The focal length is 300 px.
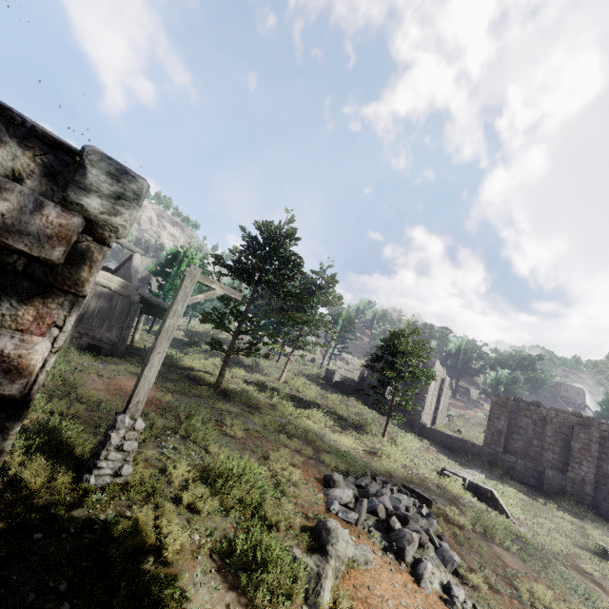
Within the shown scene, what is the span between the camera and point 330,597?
5352 mm

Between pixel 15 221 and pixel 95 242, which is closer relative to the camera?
pixel 15 221

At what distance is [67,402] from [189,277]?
5859 mm

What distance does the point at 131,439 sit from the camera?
6383 mm

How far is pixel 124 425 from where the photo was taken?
624 centimetres

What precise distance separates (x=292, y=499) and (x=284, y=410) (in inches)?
349

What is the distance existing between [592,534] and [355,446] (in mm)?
12890

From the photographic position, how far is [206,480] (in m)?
7.53

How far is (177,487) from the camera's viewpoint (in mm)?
6715

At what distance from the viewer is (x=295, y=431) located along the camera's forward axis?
1423 centimetres

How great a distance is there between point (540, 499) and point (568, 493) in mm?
2331

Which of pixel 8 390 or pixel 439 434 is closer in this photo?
pixel 8 390

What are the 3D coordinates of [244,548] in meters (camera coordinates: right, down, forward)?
(-1.07, 4.34, 5.41)

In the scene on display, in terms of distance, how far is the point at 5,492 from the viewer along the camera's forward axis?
5316mm

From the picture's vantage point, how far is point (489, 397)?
5012 centimetres

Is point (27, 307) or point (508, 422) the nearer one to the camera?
point (27, 307)

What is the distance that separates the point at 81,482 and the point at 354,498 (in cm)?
764

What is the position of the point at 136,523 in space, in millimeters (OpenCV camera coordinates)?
(-2788, 3641, 5055)

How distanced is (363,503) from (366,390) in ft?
72.7

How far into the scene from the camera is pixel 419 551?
8.07 meters

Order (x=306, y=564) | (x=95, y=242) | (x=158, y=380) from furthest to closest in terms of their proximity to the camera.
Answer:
(x=158, y=380) → (x=306, y=564) → (x=95, y=242)

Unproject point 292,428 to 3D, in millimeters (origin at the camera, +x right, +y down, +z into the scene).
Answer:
(-547, 5716, 14016)

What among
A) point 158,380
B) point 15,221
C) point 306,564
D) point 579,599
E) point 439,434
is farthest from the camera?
point 439,434
